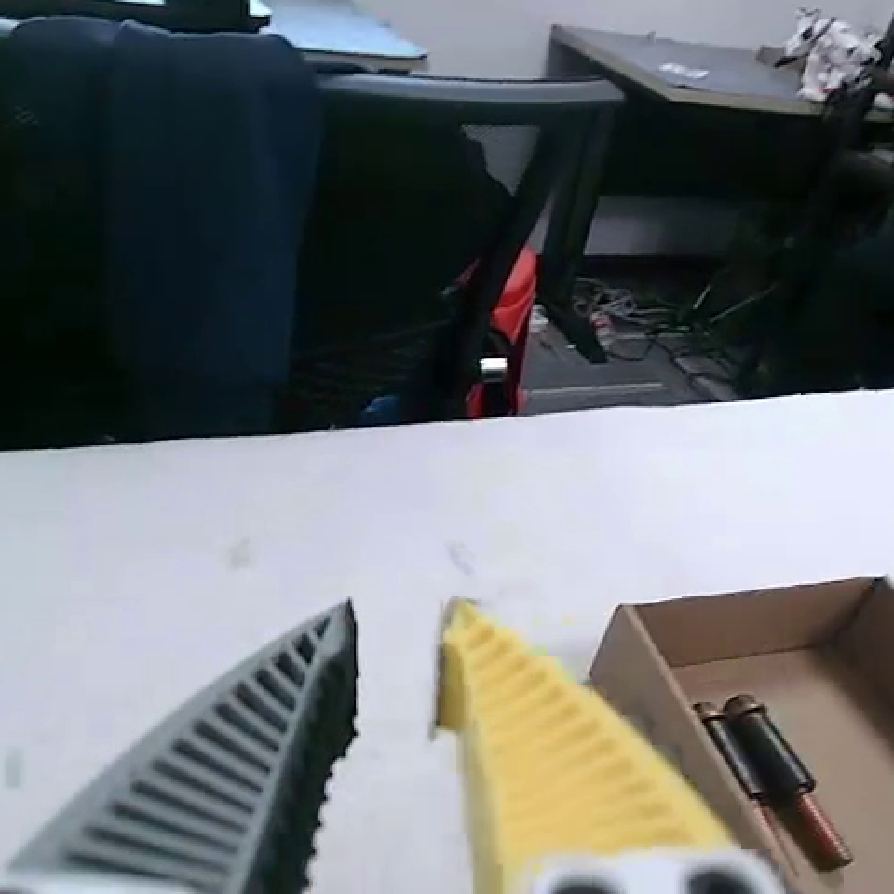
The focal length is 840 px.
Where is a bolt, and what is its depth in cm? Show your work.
Pixel: (788, 781)
Edge pixels: (767, 796), (808, 769)
Apparent size = sqrt((808 - 767)^2 + (796 - 769)^2) = 49 px
Actual size: about 2.0 cm
Depth = focal length * actual size / apparent size = 840 * 2.0 / 49 = 34.3 cm
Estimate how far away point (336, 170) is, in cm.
60.0
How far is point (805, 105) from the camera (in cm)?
185.0
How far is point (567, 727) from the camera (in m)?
0.10
